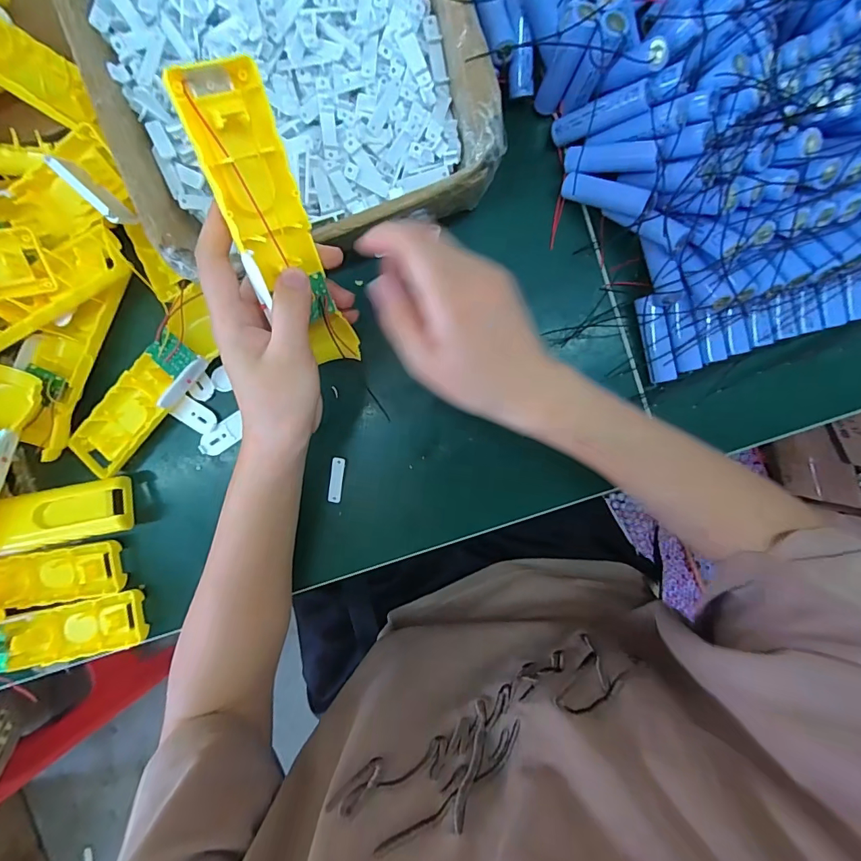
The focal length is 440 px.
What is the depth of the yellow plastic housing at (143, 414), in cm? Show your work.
Opposite edges: (186, 344), (84, 466)
True span ≈ 12.1 cm
Span in the image = sqrt((186 - 84)^2 + (466 - 344)^2) = 159 px
Depth = focal length * true span / span in the image = 440 * 12.1 / 159 = 33.5 cm
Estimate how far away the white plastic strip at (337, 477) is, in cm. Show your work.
Opposite edges: (339, 457), (333, 503)
True span ≈ 3.8 cm
Span in the image = sqrt((339 - 333)^2 + (503 - 457)^2) = 46 px
Depth = focal length * true span / span in the image = 440 * 3.8 / 46 = 36.3 cm
